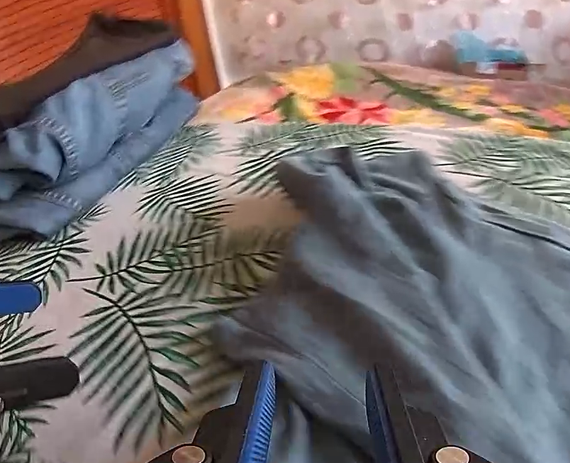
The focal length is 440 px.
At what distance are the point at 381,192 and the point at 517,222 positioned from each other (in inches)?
3.47

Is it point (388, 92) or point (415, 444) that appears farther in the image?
point (388, 92)

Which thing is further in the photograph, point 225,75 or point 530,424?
point 225,75

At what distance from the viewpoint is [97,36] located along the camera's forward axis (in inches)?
17.30

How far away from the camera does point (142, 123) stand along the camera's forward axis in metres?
0.42

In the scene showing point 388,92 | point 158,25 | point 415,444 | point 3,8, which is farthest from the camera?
point 388,92

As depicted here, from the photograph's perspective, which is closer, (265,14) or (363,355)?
(363,355)

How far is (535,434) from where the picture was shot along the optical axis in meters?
0.14

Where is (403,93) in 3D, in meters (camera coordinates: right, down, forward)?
(0.342, -0.413, 1.233)

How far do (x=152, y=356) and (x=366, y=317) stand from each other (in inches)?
4.61

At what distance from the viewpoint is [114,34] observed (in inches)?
17.21

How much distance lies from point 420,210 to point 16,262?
0.33 m

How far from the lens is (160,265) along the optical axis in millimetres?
294

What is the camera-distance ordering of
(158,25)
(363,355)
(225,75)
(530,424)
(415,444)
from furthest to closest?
(225,75)
(158,25)
(363,355)
(530,424)
(415,444)

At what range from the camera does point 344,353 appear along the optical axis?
18.8 centimetres

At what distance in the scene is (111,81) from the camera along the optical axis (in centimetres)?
37.9

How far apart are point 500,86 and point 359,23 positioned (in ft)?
3.16

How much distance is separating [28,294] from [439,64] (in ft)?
6.69

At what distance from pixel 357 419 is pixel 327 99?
1.18m

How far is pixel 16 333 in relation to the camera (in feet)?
0.86

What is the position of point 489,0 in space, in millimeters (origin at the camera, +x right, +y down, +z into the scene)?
(878, -1053, 1616)

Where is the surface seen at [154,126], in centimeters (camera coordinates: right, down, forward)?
(-14.1, -11.4, 45.1)

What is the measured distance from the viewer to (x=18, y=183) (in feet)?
1.14
